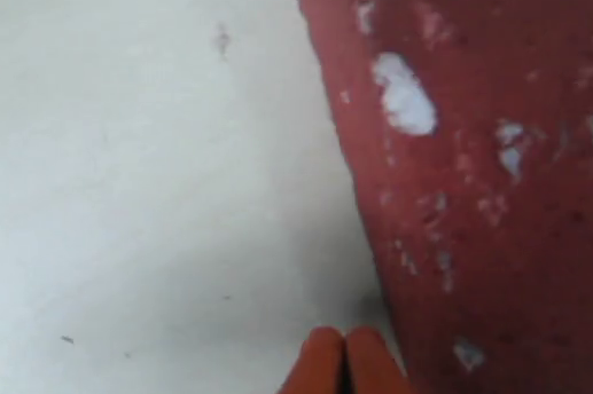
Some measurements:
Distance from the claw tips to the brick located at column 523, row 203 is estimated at 52 mm.
